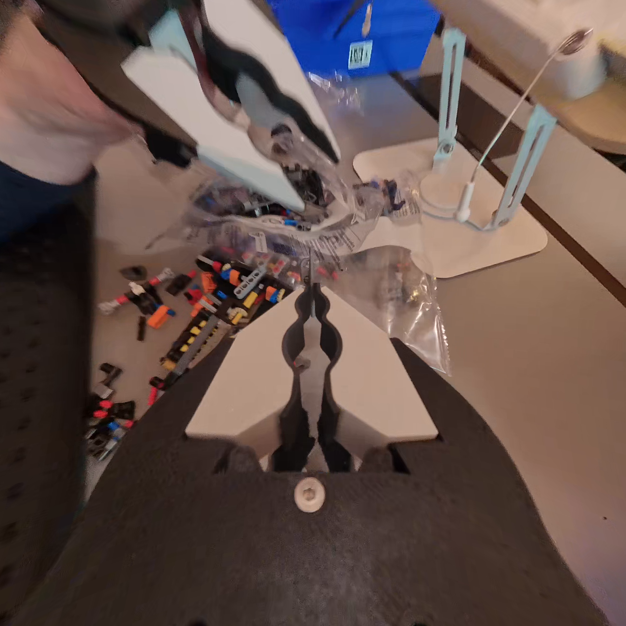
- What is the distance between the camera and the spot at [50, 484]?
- The camera is 175mm from the spot at [50, 484].
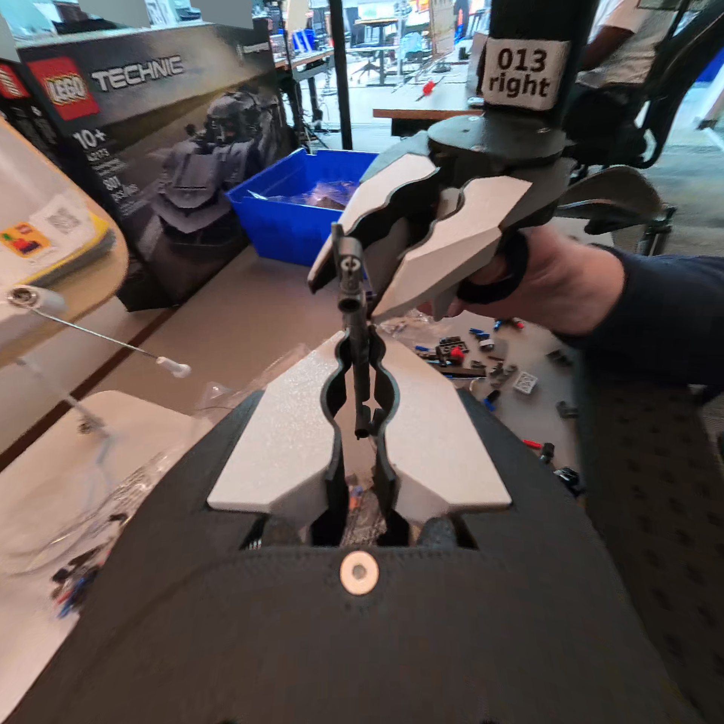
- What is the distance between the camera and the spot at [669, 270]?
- The camera is 237mm from the spot at [669, 270].
